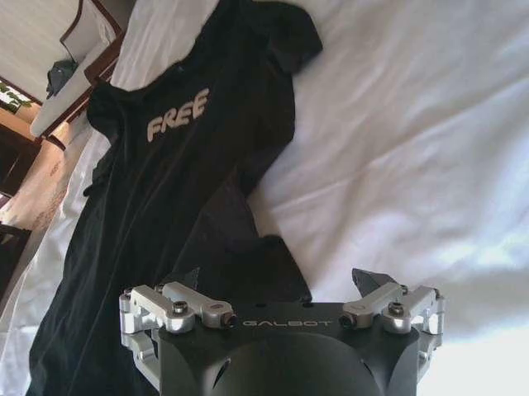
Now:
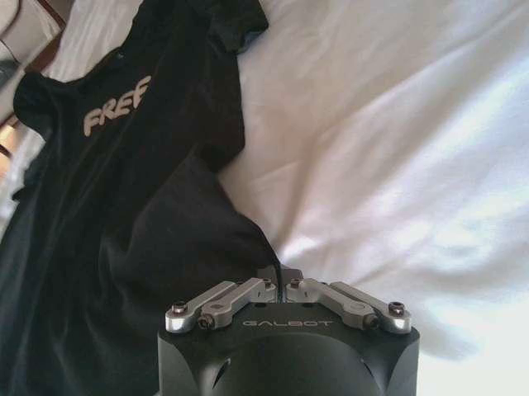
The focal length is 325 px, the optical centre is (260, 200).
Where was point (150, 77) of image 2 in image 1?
[208, 90]
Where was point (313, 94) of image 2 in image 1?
[366, 118]
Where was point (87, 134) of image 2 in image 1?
[150, 140]
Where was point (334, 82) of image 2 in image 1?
[386, 108]
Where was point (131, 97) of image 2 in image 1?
[190, 108]
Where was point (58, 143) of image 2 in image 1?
[124, 146]
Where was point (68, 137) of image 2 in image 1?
[132, 141]
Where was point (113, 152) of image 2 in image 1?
[178, 159]
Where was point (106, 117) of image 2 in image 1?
[167, 125]
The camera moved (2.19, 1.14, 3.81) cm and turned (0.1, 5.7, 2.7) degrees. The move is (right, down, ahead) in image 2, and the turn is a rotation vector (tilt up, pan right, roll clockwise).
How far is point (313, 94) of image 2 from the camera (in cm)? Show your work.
Match in image 1: (366, 118)
Lens distortion: small
With the camera's turn undone = (366, 118) rotated by (-0.1, -5.7, -2.7) degrees = (327, 117)
Shift in y = 117 − 94 = 23 px
Pixels from centre = 117 − 200 = -83 px
Depth = (focal length × move down − pixels from centre × move ahead) / shift = (325 × 1.14 − (-83) × 3.81) / 23 = (370.5 − (-316.23)) / 23 = 686.73 / 23 = 29.9 cm
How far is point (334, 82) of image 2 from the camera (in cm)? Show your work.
Match in image 1: (386, 108)
Lens distortion: small
With the camera's turn undone = (386, 108) rotated by (-0.1, -5.7, -2.7) degrees = (346, 107)
Shift in y = 107 − 82 = 25 px
Pixels from centre = 107 − 200 = -93 px
Depth = (focal length × move down − pixels from centre × move ahead) / shift = (325 × 1.14 − (-93) × 3.81) / 25 = (370.5 − (-354.33)) / 25 = 724.83 / 25 = 29.0 cm
